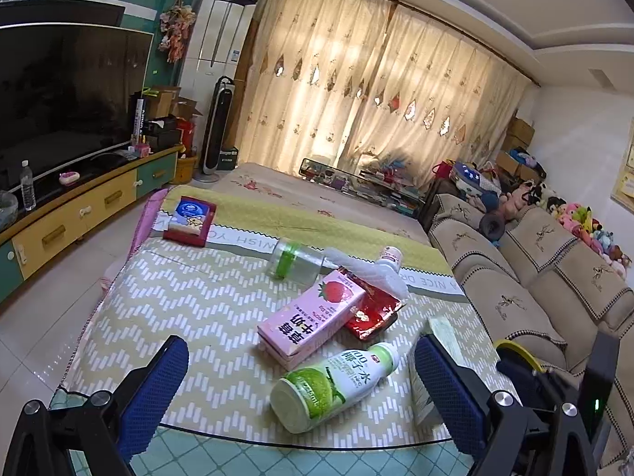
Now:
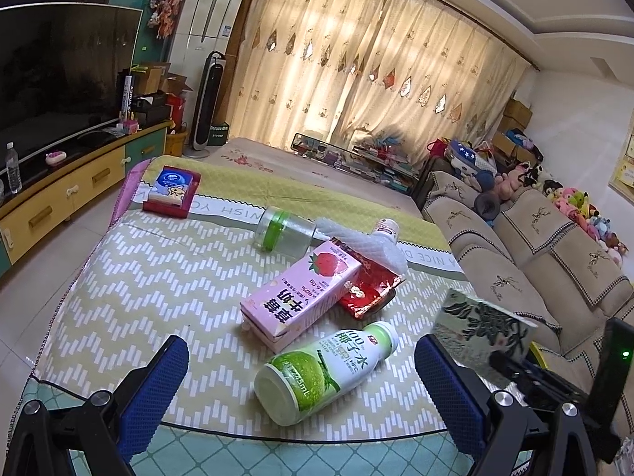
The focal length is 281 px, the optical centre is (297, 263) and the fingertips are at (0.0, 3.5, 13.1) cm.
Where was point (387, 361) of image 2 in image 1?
[389, 378]
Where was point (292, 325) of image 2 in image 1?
[303, 345]
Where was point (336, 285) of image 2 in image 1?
[343, 310]
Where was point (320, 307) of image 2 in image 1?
[329, 330]
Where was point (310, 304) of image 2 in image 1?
[320, 328]
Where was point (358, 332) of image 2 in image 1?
[362, 352]
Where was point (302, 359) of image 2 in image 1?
[312, 375]
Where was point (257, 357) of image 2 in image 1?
[272, 374]
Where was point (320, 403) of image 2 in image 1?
[328, 413]
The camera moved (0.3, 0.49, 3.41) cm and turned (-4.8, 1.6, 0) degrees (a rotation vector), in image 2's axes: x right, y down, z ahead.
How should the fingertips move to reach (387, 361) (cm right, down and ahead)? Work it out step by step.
Match in image 1: (389, 378)
Lens distortion: too large to triangulate
Depth: about 28.9 cm
Right of the camera: about 10.0 cm
Down from the camera: about 11.0 cm
Offset = (right, down, depth) - fingertips = (10.0, 11.0, 28.9) - (0.0, 3.5, 13.1) = (10.0, 7.5, 15.8) cm
Would the fingertips close on that exact spot? no
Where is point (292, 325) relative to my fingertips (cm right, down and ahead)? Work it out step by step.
Match in image 1: (303, 345)
Lens distortion: small
Without the rotation = (303, 345) rotated by (4.8, -1.6, 0) degrees = (295, 320)
Shift in y = 320 - 325 = -5 px, too small to triangulate
Depth: about 24.2 cm
Right of the camera = (x - centre x) * depth / focal length = (292 - 297) * 24.2 / 281 = -0.4 cm
Down from the camera = (y - centre y) * depth / focal length = (325 - 263) * 24.2 / 281 = 5.3 cm
Offset = (right, down, depth) - fingertips = (-0.4, 5.3, 24.2) - (0.0, 3.5, 13.1) = (-0.4, 1.8, 11.1) cm
Would the fingertips close on that exact spot? no
